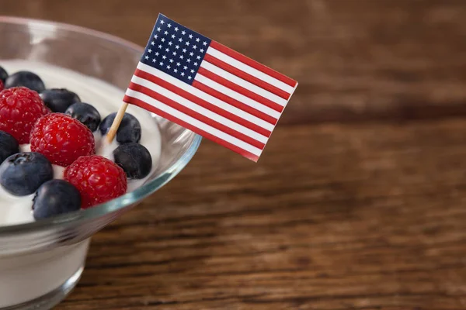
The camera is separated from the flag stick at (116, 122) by 32 centimeters.
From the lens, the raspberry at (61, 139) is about 31 centimeters away.
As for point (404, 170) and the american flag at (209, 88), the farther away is point (404, 170).
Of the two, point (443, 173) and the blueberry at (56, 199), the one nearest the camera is the blueberry at (56, 199).
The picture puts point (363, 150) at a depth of 43 centimeters.
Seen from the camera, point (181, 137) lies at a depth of 33 centimeters.
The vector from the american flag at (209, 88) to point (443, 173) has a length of 14 centimeters.
